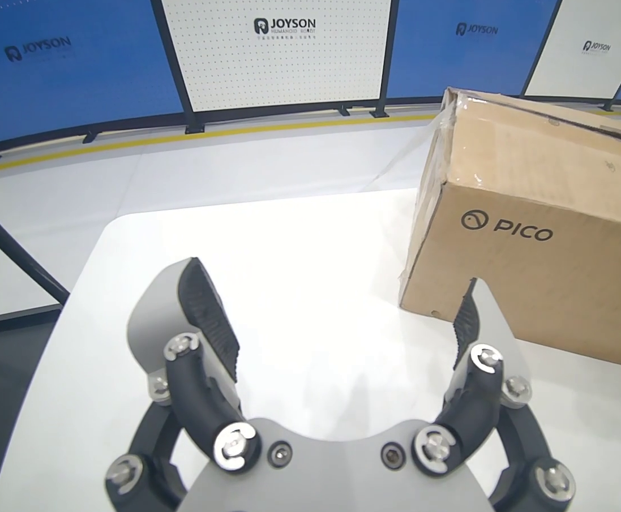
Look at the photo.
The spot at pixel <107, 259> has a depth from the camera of 0.37 m.
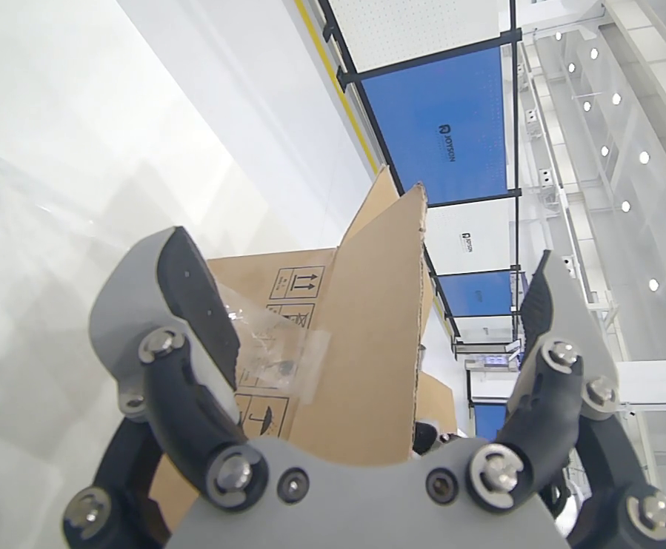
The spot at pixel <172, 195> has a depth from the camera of 0.37 m.
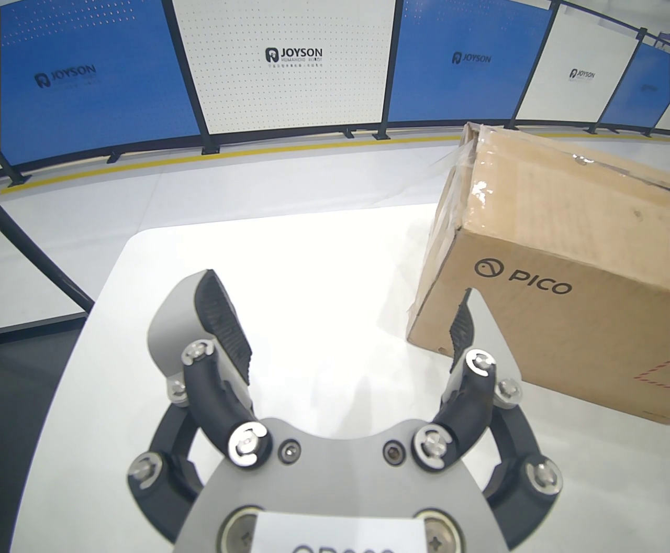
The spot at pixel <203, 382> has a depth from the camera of 0.07 m.
